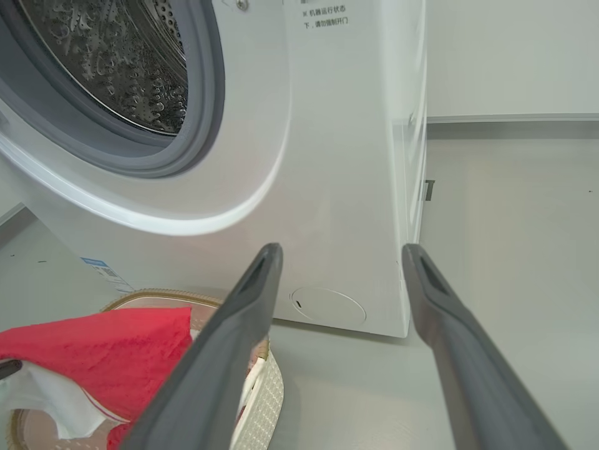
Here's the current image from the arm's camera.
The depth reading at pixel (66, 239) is 56.5 centimetres.
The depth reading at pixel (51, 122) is 39.9 centimetres.
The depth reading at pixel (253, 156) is 32.3 centimetres.
